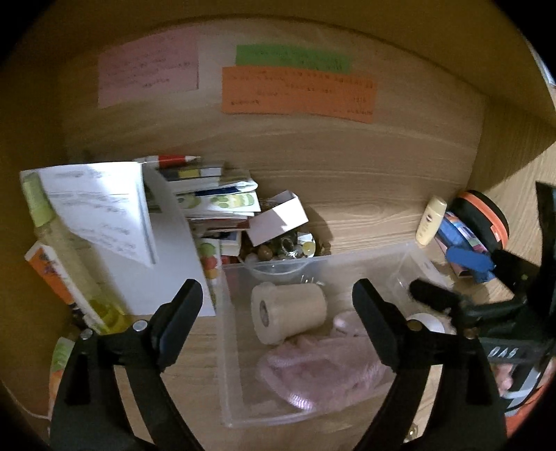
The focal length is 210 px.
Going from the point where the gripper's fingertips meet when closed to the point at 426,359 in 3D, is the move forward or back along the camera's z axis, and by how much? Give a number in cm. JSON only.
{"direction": "back", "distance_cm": 8.0}

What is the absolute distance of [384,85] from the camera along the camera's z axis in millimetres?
229

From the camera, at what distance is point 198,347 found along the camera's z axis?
0.677 feet

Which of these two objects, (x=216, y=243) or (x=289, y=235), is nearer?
(x=216, y=243)

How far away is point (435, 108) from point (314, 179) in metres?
0.262

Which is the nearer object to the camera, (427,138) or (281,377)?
(281,377)

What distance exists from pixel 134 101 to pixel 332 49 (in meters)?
0.259

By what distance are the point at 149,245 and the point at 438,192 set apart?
492mm

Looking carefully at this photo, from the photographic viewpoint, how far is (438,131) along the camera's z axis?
27.7 cm

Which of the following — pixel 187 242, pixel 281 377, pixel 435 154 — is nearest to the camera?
pixel 281 377

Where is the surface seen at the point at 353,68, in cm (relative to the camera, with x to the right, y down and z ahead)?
(10.1, -20.6, 21.4)

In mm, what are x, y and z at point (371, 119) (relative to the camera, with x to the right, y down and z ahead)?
(136, -151, 260)

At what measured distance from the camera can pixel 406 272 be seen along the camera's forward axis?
0.264 meters

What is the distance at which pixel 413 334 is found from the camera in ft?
0.208

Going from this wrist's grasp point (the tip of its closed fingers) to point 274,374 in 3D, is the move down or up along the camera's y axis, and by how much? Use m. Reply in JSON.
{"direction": "down", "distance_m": 0.090}

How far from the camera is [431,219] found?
33.8cm

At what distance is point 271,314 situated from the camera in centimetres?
19.1

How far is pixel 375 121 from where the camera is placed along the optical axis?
0.861ft

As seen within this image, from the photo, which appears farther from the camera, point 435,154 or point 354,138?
point 435,154

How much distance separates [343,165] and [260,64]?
0.603 ft

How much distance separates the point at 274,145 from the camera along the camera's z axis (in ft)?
0.873

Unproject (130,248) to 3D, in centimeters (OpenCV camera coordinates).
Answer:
(-9.6, 1.6, 11.5)

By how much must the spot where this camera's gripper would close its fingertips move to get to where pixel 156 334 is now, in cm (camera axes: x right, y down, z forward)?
(-4.7, 0.9, -6.5)

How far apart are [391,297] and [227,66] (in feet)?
1.243

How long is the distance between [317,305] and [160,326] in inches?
6.69

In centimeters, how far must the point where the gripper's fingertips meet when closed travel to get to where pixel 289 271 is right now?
11.1

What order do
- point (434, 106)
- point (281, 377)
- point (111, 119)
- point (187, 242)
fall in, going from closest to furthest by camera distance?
point (281, 377)
point (187, 242)
point (111, 119)
point (434, 106)
